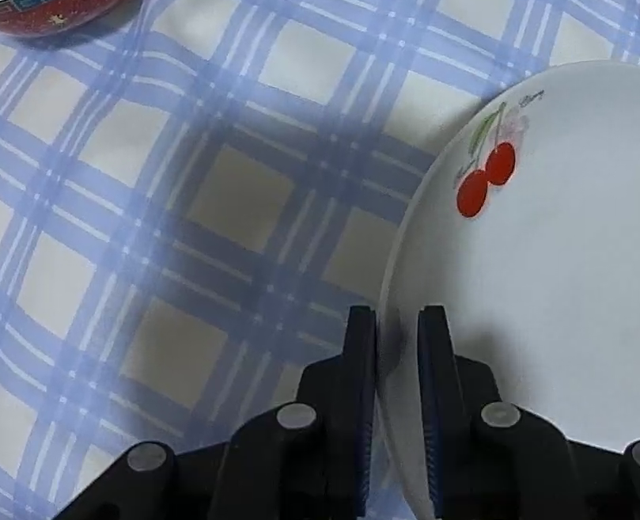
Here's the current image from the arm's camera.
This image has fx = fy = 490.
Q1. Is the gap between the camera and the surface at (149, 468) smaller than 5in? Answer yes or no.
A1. yes

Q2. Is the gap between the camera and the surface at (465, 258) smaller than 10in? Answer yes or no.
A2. yes

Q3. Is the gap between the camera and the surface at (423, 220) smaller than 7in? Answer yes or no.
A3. yes

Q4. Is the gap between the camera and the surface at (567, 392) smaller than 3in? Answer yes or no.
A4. no

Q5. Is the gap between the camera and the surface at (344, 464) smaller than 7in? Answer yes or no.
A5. yes

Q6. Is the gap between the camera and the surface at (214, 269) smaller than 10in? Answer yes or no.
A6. yes

